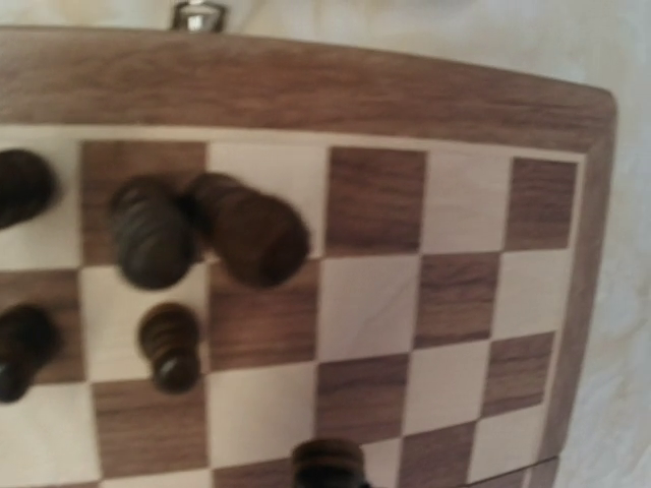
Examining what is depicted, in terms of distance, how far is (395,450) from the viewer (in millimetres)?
161

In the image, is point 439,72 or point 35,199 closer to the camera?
point 35,199

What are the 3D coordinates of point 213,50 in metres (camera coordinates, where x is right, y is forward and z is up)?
(-0.026, 0.118, 0.046)

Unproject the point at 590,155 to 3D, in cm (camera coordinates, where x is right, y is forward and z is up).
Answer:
(9.4, 16.7, 3.1)

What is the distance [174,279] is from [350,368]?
0.082m

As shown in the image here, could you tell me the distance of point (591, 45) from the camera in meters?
0.189

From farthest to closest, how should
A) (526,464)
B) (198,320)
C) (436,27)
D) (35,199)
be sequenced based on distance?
(526,464) > (436,27) > (198,320) > (35,199)

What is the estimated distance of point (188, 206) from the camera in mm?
116

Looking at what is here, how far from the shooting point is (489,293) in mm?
162

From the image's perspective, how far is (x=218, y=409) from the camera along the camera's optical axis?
0.446 feet

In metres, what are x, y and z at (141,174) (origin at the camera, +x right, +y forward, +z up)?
(-0.042, 0.117, 0.016)

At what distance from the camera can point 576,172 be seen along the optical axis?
16.5 centimetres

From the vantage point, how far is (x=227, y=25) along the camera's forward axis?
5.51 inches

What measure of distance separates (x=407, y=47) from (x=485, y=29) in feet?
0.109

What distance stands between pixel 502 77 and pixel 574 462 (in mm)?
204

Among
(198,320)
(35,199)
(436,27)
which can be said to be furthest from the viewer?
(436,27)

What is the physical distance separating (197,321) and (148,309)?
1.3 cm

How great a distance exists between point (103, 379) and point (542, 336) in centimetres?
14.3

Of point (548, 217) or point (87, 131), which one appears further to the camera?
point (548, 217)

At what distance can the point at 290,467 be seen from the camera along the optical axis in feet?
0.485

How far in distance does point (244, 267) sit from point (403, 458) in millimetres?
116

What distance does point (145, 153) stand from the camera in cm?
11.7

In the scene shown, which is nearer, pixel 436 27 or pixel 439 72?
pixel 439 72
